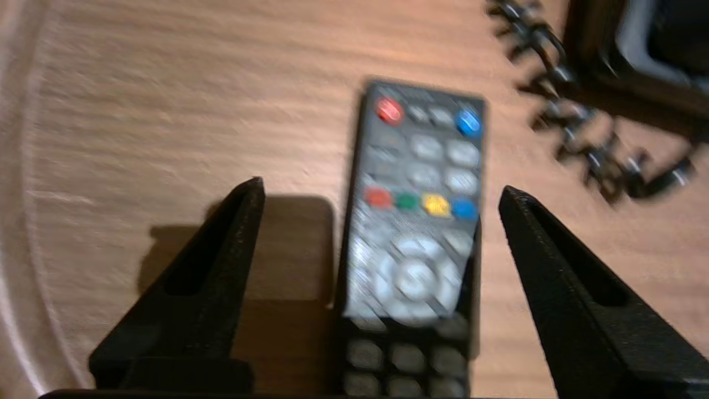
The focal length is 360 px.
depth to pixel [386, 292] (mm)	115
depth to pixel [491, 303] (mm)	133
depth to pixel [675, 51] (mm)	128
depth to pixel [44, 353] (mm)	120
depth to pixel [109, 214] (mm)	128
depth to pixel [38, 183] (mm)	126
